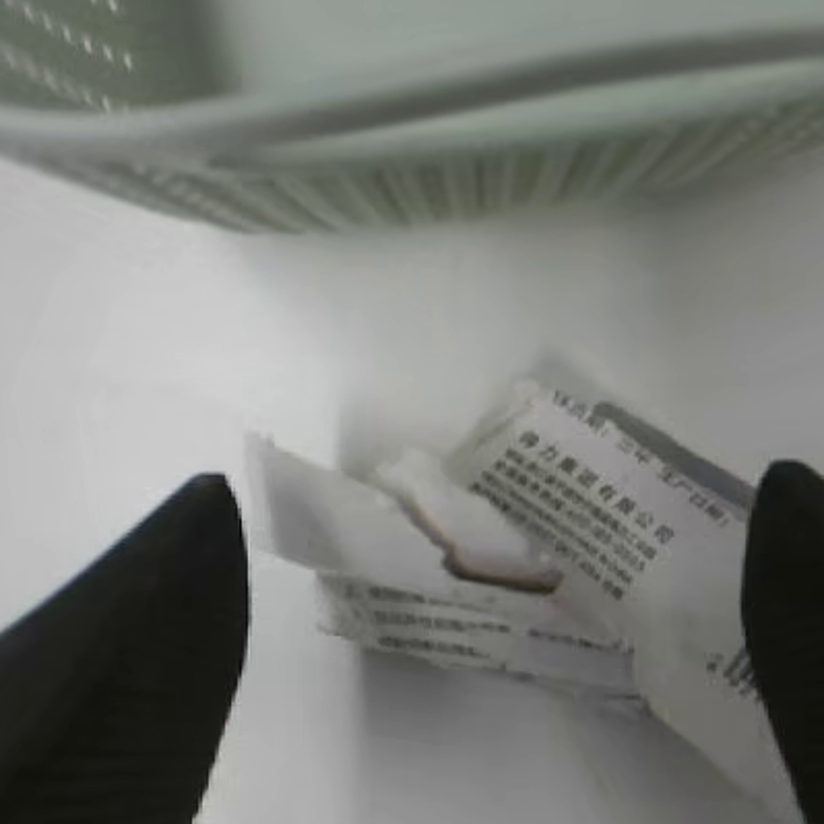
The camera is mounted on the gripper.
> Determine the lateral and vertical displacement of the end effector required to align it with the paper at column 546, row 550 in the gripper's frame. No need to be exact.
8 millimeters to the right, then 23 millimeters down
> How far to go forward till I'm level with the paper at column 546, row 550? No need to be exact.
roughly 30 millimeters
